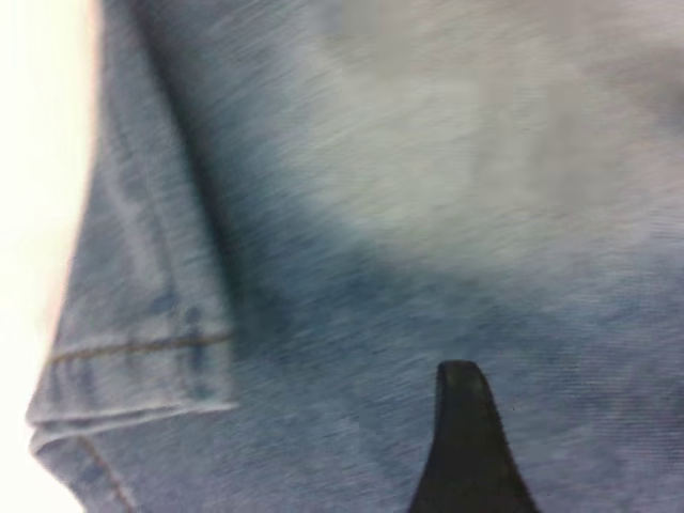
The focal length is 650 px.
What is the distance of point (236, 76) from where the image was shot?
186 mm

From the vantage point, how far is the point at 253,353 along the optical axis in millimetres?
200

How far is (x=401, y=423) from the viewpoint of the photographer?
19.6 cm

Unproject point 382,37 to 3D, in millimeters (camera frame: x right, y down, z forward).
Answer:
(9, -61, 177)

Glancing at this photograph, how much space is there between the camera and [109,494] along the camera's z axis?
22.1 cm

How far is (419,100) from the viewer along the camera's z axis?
0.179 meters

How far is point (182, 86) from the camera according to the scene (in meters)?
0.190

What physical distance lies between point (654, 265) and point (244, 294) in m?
0.118

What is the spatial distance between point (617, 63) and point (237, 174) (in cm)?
10.7

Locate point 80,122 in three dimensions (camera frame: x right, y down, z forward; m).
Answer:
(-0.079, -0.042, 0.194)

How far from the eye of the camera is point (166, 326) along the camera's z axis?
0.648ft

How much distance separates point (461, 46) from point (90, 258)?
126 millimetres

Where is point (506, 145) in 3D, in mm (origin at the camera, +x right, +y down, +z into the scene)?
(43, -32, 179)

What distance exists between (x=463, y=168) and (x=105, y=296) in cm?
11.5

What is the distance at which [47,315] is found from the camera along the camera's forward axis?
8.26 inches

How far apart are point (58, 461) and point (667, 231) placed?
203 millimetres

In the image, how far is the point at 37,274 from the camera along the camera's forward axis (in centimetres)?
20.7

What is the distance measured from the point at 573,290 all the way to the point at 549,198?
0.088ft
